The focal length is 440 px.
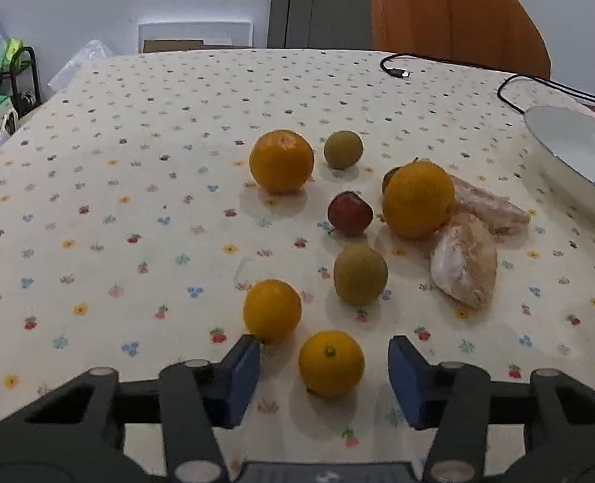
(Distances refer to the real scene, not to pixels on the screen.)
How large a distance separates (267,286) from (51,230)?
0.457ft

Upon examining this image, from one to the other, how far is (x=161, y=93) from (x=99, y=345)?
0.287 metres

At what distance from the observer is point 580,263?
0.233 metres

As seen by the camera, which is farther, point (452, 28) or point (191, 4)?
point (191, 4)

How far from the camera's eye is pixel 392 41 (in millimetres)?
587

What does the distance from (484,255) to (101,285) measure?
0.636 ft

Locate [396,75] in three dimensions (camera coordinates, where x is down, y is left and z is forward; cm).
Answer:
(-19.9, -11.6, 48.3)

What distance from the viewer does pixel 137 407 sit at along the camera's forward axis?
0.298ft

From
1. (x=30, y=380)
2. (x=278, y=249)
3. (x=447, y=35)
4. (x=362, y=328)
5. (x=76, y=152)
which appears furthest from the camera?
(x=447, y=35)

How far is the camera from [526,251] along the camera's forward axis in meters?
0.240

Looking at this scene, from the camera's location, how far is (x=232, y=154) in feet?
0.983

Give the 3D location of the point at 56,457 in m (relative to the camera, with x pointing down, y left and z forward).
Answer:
(0.035, 0.041, 0.058)

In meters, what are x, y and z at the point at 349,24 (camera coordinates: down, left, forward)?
(-0.880, -0.199, 1.600)

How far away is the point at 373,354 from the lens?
0.177 m

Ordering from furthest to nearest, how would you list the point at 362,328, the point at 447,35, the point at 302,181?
1. the point at 447,35
2. the point at 302,181
3. the point at 362,328

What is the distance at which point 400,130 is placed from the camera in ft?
1.174

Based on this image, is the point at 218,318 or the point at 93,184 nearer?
the point at 218,318

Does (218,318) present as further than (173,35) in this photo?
No

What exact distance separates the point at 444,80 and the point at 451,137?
18.7 centimetres

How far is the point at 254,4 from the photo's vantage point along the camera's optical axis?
151.5 cm

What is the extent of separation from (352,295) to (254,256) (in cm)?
5.6

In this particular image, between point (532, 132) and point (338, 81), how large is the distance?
22.1cm

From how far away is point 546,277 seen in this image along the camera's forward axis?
0.728 ft
